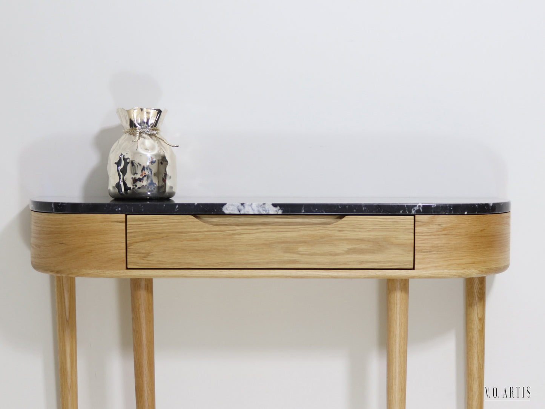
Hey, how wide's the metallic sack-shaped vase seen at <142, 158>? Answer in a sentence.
The true width of the metallic sack-shaped vase seen at <142, 158> is 0.15 meters.
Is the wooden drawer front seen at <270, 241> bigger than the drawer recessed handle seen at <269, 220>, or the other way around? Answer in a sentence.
Physically, out of the drawer recessed handle seen at <269, 220> and the wooden drawer front seen at <270, 241>, the larger is the wooden drawer front.
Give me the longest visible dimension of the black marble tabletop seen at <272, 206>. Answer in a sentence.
The real-world length of the black marble tabletop seen at <272, 206> comes to approximately 0.96 meters.
